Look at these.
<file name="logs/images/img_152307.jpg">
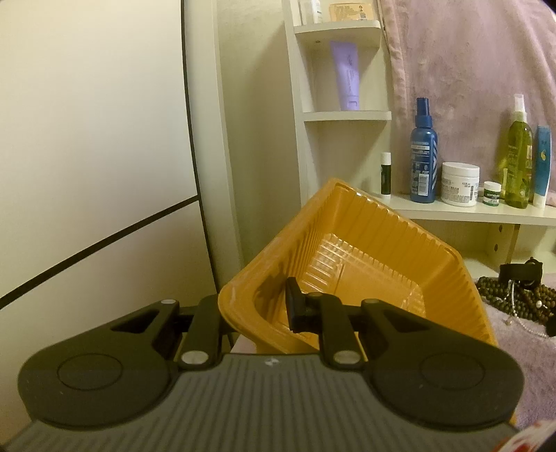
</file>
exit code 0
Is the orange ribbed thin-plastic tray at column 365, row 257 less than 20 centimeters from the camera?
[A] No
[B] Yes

A

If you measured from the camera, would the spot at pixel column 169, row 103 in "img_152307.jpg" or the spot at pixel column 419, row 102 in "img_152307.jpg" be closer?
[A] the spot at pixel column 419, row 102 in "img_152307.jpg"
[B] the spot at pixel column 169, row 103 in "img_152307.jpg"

A

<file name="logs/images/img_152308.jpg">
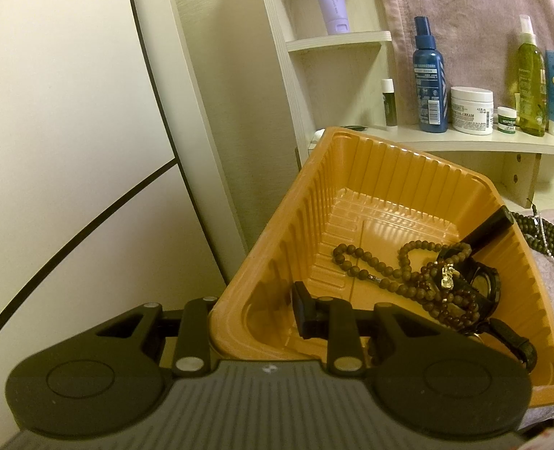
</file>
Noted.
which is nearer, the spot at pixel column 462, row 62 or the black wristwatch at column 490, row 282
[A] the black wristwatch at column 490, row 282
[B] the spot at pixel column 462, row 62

A

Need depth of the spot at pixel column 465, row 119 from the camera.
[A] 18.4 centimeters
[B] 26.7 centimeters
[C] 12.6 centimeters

B

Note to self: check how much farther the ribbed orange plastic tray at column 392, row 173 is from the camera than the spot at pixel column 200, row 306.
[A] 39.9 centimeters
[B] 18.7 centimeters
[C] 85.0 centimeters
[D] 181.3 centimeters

B

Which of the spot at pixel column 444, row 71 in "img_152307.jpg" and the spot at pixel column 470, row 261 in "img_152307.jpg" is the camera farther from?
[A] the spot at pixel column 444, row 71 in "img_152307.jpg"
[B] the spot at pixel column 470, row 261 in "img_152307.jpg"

B

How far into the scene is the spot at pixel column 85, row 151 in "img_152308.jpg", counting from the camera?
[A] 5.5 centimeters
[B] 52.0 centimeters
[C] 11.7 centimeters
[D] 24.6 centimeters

D

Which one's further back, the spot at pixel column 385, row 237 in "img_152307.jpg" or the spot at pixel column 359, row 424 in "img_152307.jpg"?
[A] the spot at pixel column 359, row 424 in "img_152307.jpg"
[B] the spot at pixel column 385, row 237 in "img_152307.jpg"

B

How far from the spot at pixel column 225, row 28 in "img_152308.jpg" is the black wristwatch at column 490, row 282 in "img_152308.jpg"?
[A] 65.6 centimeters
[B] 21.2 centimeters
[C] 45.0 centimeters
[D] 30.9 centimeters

C

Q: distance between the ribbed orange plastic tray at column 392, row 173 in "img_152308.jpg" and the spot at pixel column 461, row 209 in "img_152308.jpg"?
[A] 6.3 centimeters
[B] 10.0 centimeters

B

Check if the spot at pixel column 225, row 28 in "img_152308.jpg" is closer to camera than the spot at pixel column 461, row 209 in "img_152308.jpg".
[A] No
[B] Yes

A

